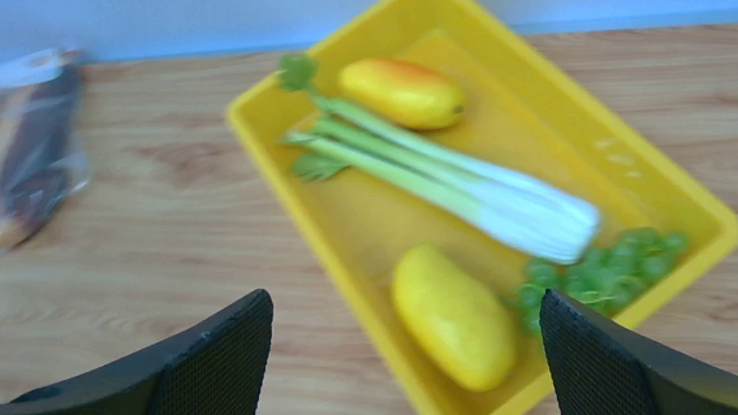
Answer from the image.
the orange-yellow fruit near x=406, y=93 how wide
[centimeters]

5.4 cm

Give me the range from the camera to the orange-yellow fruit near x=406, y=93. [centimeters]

43.6 cm

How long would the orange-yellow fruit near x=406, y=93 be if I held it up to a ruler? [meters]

0.117 m

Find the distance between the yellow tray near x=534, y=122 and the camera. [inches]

18.2 in

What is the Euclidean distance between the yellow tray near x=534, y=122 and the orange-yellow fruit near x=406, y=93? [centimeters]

12.1 cm

